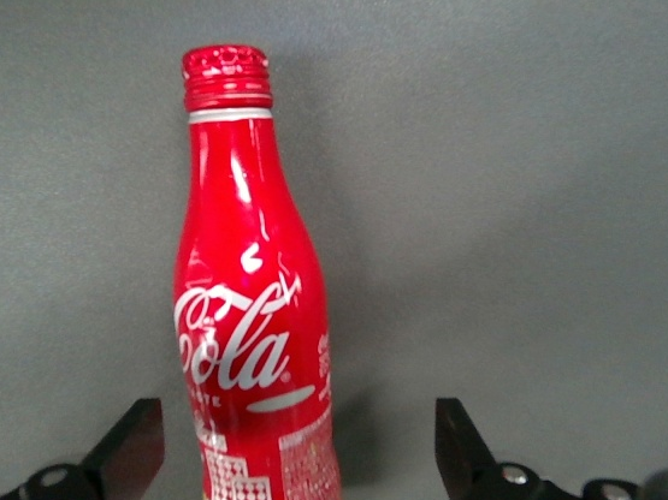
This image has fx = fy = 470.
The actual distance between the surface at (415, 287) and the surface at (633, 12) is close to 13.6 cm.
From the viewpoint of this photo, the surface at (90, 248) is 17.8 cm away.
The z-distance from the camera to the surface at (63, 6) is 16.2 cm.
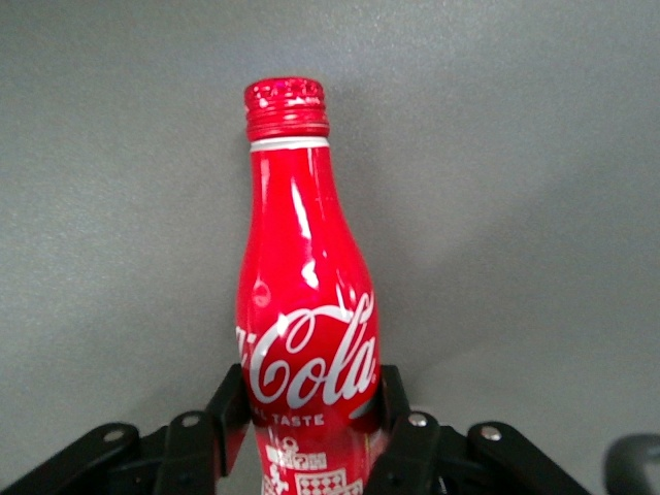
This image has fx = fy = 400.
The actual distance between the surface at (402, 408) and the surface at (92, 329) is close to 13.5 cm.
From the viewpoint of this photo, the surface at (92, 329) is 16.9 cm away.
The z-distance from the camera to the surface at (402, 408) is 11.4 cm.
